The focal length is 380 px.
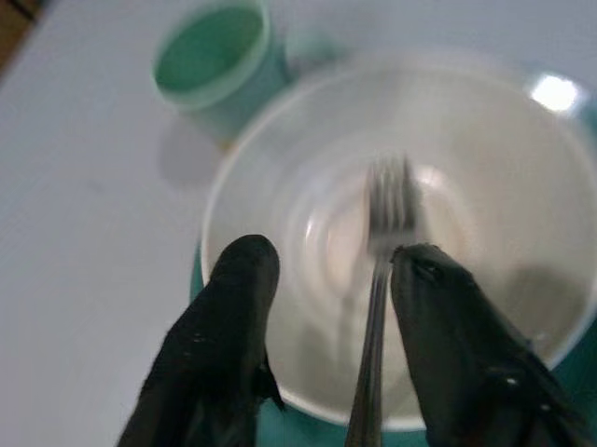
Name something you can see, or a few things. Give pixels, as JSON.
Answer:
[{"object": "fork handle", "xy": [367, 372]}]

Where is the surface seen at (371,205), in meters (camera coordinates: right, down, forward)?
(0.040, -0.010, 0.215)

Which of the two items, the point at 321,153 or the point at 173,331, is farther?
the point at 321,153

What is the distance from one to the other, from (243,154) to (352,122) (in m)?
0.062

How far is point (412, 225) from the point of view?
0.680 feet

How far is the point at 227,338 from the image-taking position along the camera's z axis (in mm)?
62

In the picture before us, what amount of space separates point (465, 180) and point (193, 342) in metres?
0.174

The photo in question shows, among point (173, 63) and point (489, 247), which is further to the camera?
point (173, 63)

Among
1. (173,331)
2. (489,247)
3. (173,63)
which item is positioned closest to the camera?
(173,331)

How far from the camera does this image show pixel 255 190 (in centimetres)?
21.0

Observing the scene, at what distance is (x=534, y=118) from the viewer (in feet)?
0.530

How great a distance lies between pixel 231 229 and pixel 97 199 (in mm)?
212

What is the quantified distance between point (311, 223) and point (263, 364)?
14.8 cm

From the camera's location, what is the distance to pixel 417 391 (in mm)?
82

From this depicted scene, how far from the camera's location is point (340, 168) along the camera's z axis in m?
0.217

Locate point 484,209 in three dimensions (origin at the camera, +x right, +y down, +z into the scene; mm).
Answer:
(92, -6, 191)

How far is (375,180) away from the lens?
216 mm

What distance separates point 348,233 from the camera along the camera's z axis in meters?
0.213
